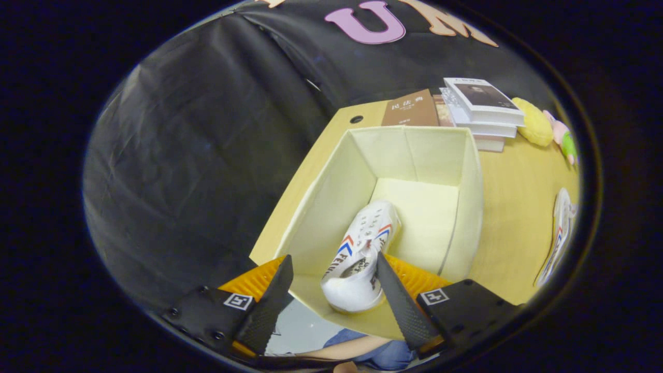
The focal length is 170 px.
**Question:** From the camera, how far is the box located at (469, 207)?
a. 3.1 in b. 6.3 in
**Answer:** b. 6.3 in

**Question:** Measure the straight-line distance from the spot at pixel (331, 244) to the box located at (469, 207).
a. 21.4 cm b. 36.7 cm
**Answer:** a. 21.4 cm

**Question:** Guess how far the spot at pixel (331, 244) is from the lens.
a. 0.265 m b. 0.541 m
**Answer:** a. 0.265 m

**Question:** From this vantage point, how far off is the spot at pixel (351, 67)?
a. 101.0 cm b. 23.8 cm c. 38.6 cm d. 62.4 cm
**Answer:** d. 62.4 cm

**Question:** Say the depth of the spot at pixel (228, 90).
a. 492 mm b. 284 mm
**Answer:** a. 492 mm

